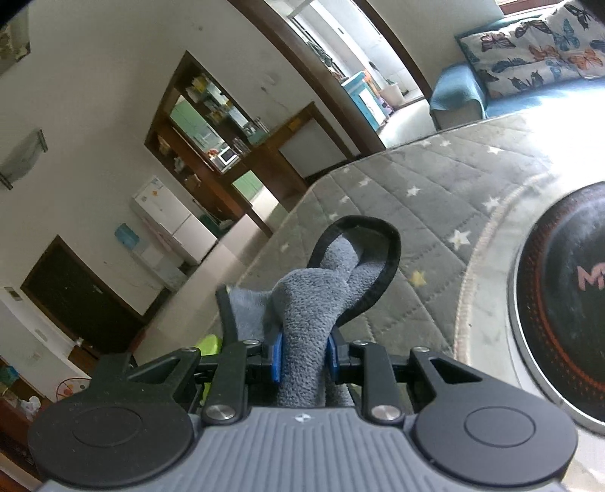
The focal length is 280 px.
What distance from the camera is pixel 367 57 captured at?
322.5 cm

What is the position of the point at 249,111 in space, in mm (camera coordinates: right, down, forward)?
(-510, -1473, 2411)

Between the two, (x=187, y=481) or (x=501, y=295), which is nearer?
(x=187, y=481)

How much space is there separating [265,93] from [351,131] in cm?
85.1

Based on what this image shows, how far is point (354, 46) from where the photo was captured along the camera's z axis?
3.10 metres

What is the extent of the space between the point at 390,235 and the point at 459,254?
113 mm

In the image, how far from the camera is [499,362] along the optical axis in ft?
0.47

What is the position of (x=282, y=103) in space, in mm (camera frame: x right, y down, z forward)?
(-178, -1403, 2195)

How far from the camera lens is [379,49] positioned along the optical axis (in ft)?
9.83

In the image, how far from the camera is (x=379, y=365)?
0.252ft

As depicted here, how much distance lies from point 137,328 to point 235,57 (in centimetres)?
380.7

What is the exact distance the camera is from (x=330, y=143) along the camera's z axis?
2.28 m

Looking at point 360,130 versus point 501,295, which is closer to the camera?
point 501,295

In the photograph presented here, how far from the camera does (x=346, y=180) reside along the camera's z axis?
538 millimetres

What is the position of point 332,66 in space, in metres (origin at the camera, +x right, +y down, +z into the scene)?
(0.393, -2.537, 2.962)

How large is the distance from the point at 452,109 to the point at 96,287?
4.47 m

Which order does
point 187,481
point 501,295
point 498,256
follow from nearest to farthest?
point 187,481
point 501,295
point 498,256

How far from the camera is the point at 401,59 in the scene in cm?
142.4

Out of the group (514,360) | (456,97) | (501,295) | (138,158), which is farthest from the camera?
(138,158)

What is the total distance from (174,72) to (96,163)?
190.7 centimetres

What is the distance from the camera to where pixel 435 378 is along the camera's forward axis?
0.223 feet

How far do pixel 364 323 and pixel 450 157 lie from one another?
0.910 feet

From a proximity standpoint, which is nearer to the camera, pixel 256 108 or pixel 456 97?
pixel 456 97
